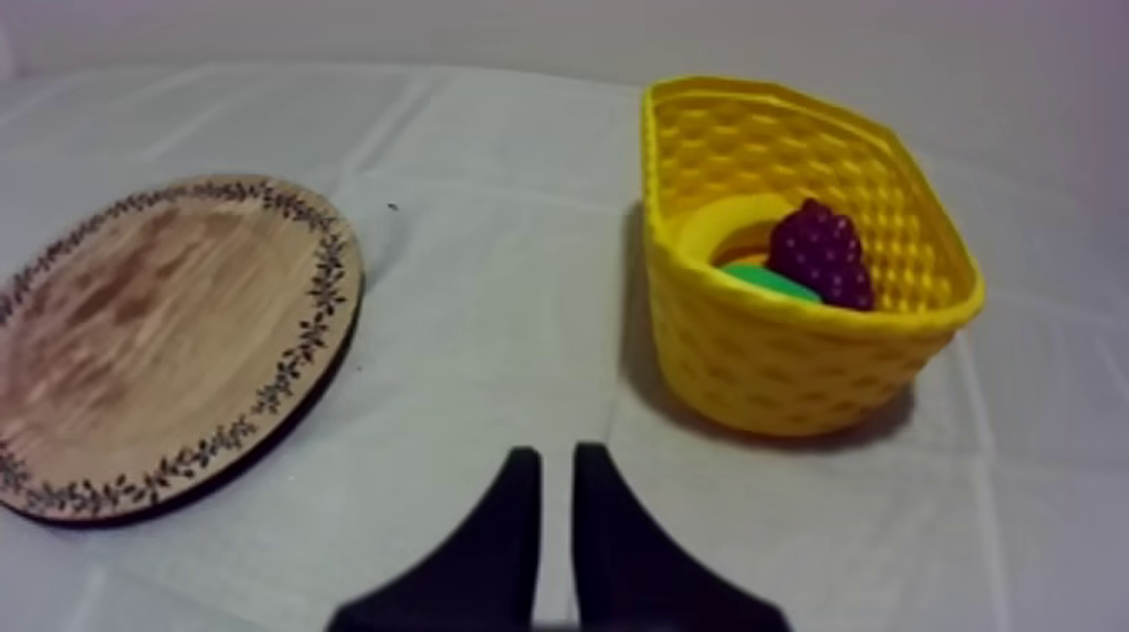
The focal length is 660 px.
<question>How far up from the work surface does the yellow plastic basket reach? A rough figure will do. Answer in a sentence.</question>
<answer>I'd say 107 mm.</answer>
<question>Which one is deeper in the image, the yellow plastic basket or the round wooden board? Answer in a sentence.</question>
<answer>The round wooden board is further away.</answer>
